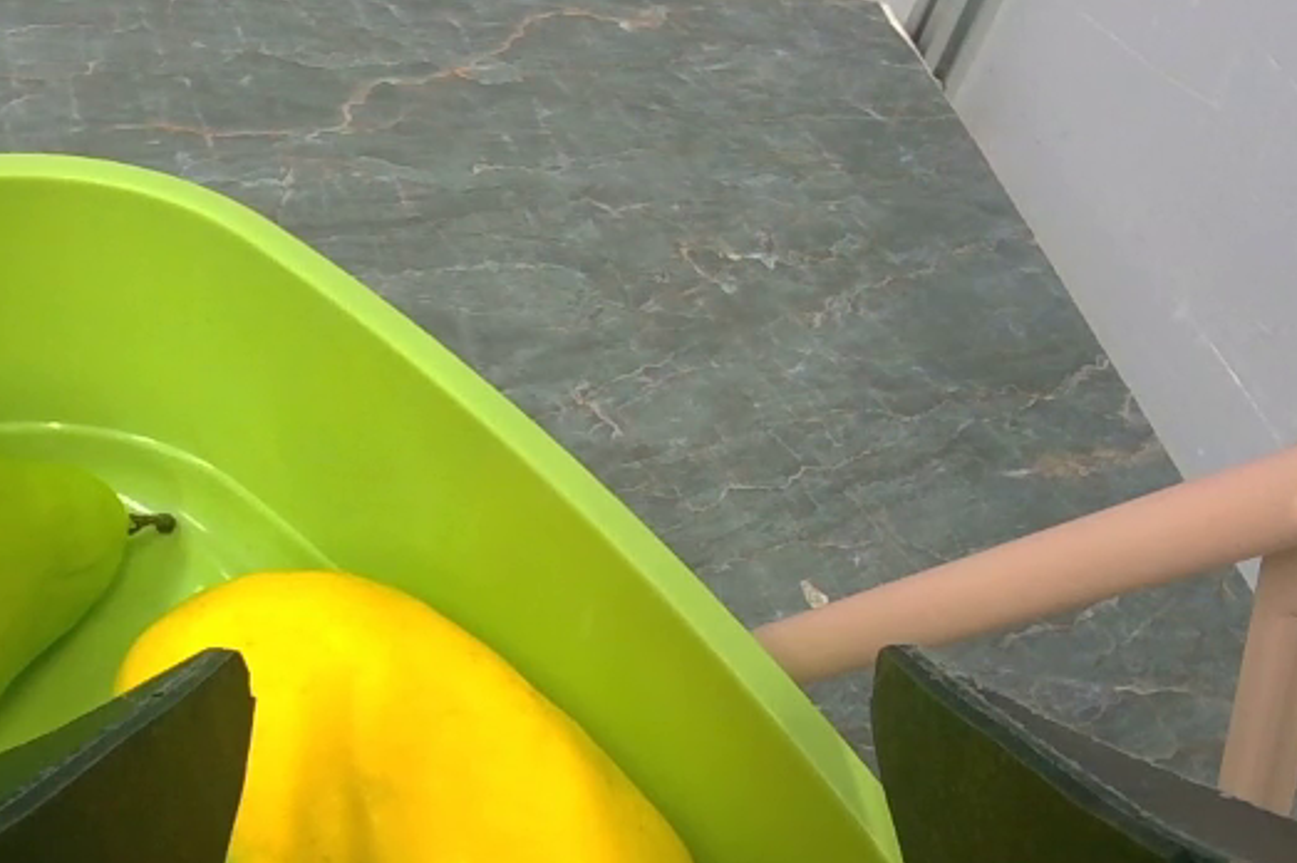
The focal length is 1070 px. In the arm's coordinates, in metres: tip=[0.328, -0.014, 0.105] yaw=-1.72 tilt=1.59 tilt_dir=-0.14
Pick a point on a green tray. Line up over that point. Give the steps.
Green tray: pixel (38, 306)
Where the gripper would land: (523, 784)
Offset right in the picture ≈ -0.110 m
Offset up in the picture ≈ 0.107 m
Picture right, in the arm's axes = (cos(yaw), sin(yaw)) = (cos(-1.72), sin(-1.72)) = (-0.149, -0.989)
Picture up, in the arm's axes = (-sin(yaw), cos(yaw)) = (0.989, -0.149)
Move = offset right × picture right + offset up × picture up = -0.110 × (-0.149, -0.989) + 0.107 × (0.989, -0.149) = (0.122, 0.093) m
New position = tip + move = (0.328, -0.014) + (0.122, 0.093) = (0.450, 0.079) m
Distance to move = √(0.122² + 0.093²) = 0.153 m
Lined up to begin with (within 0.02 m)? 0.153 ≥ 0.02, so no
